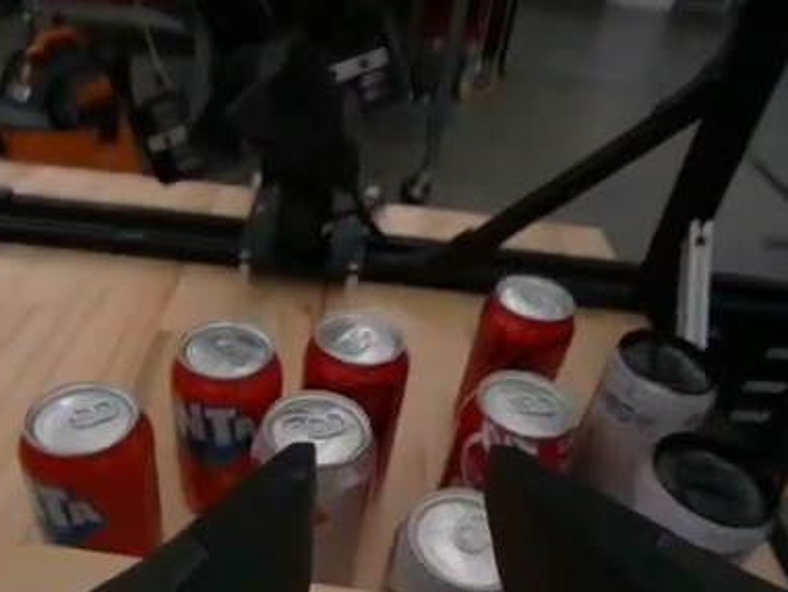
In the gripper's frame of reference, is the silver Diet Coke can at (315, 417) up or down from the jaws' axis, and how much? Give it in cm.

For the arm to point straight at the silver Diet Coke can at (315, 417), its up/down shift in the tool frame is 9.2 cm down.

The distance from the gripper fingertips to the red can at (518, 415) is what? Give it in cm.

Measured at the fingertips, my distance to the red can at (518, 415) is 25.8 cm.

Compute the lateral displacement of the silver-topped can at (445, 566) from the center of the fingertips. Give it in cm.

The arm's lateral step to align the jaws with the silver-topped can at (445, 566) is 3.2 cm right.

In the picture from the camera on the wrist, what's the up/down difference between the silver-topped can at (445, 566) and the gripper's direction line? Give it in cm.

In the wrist camera image, the vertical offset of the silver-topped can at (445, 566) from the gripper's pointing line is 12.6 cm down.

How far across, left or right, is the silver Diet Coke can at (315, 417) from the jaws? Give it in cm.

The TCP must translate sideways to align with the silver Diet Coke can at (315, 417), by 2.7 cm left.

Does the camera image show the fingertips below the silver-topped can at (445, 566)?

No.

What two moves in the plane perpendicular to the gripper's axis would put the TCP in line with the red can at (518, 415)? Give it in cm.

Aligning the claw with the red can at (518, 415) in gripper coordinates takes 8.0 cm right and 9.2 cm down.

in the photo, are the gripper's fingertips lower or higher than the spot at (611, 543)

The gripper's fingertips are higher in the photo.

